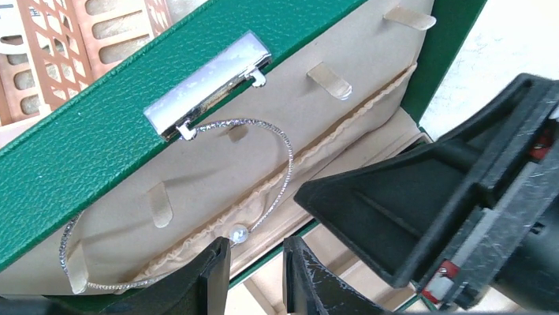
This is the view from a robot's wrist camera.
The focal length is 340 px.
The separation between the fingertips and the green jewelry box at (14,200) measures 89 mm.
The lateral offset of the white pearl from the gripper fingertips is 15 mm to the left.
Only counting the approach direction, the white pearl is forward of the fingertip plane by 37 mm.
